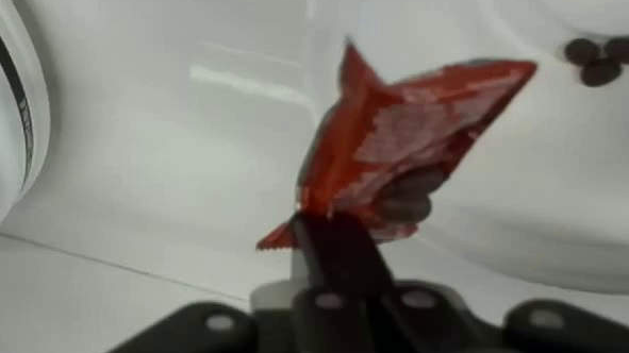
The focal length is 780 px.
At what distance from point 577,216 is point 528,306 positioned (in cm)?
14.9

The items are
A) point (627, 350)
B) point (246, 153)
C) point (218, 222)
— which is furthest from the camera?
point (218, 222)

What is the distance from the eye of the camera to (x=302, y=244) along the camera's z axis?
157 millimetres

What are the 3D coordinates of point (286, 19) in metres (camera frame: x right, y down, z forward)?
(-0.010, -0.052, 0.258)

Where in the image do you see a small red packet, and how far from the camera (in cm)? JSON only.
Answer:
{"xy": [391, 137], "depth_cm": 15.1}

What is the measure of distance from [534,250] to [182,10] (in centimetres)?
14.0

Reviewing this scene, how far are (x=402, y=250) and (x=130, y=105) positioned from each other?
0.126m

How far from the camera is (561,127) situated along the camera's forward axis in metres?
0.269

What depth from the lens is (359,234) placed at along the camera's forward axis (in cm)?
15.9

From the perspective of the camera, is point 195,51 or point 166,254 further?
point 166,254

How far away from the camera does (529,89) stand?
0.867 feet

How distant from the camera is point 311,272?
146mm

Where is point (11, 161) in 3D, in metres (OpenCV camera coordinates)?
(-0.117, -0.006, 0.288)

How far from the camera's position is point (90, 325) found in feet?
1.199

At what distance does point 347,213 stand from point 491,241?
0.112 m

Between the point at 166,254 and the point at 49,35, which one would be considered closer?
the point at 49,35

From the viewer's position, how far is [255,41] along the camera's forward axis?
0.266 metres

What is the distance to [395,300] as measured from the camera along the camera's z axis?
5.21 inches
